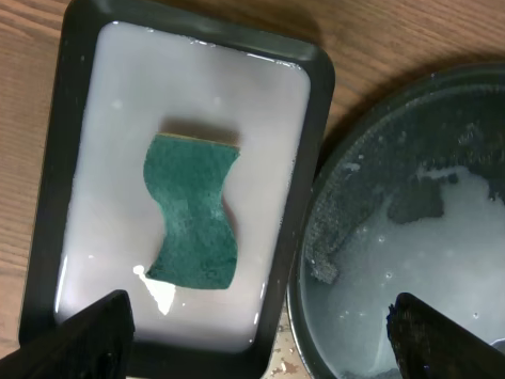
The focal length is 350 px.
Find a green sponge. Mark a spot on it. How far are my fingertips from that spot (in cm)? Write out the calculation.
Where the fingertips would meet: at (259, 310), depth ≈ 9.5 cm
Green sponge: at (187, 166), depth ≈ 25.5 cm
Forward = object depth - fingertip depth = 25.5 - 9.5 = 16.0 cm
Right of the fingertips ≈ -5.4 cm
Down from the fingertips ≈ -5.0 cm
Straight-line distance = sqrt(forward^2 + right^2 + down^2) = sqrt(16.0^2 + (-5.4)^2 + (-5.0)^2) = 17.6 cm
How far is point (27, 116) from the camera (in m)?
0.266
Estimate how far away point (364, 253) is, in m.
0.313
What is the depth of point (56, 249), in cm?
26.9
